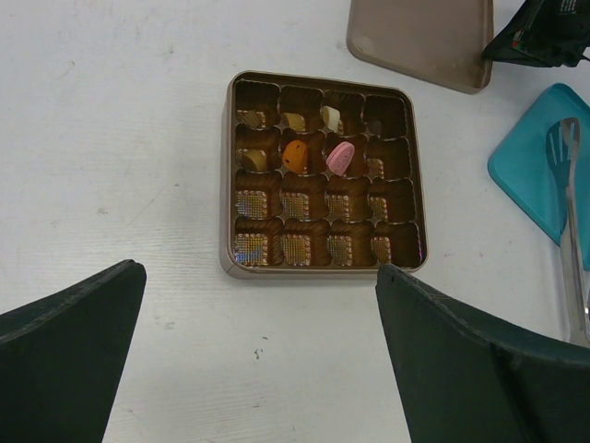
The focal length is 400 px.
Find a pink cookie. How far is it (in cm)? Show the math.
Pixel: (343, 152)
Endpoints: (333, 171), (349, 142)
Span in the image = sqrt((349 - 333)^2 + (171 - 142)^2) = 33 px
Real span ≈ 3.2 cm
Distance = focal length * real span / span in the image = 400 * 3.2 / 33 = 38.8 cm
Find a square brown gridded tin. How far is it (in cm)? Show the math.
Pixel: (315, 223)
Endpoints: (221, 175), (419, 175)
Span in the image = 419 - 221 = 198 px
Real span ≈ 18.9 cm
Distance = focal length * real span / span in the image = 400 * 18.9 / 198 = 38.2 cm
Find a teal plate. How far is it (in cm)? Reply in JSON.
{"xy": [519, 170], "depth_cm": 47.2}
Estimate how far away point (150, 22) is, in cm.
41.4
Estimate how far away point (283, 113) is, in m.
0.396
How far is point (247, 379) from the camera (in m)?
0.356
